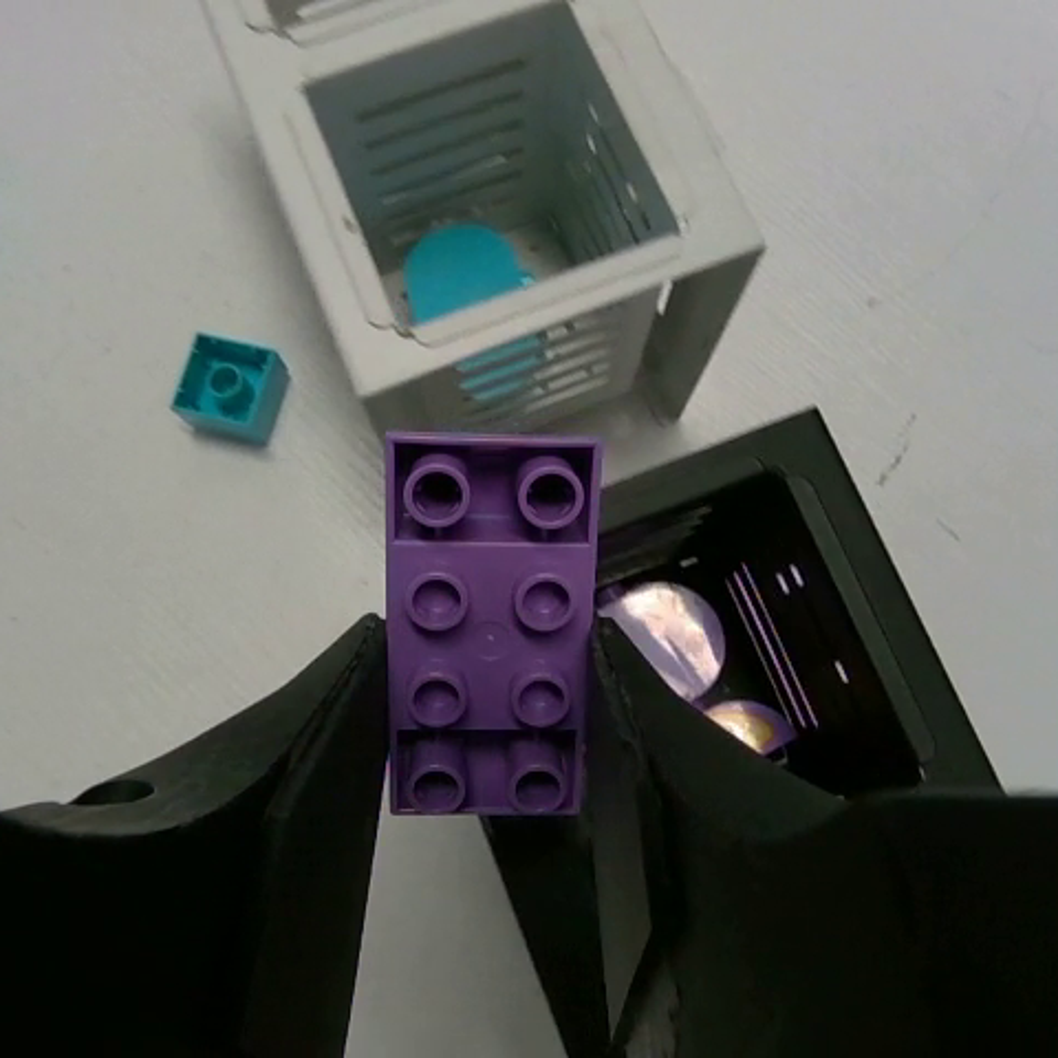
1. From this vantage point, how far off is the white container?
26.7 centimeters
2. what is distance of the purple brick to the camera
13.8 centimeters
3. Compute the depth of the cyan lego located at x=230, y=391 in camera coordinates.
32.9 centimeters
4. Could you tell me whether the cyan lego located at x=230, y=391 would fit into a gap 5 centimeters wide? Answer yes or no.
yes
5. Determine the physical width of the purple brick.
3.2 centimeters
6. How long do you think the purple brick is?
6.4 centimeters
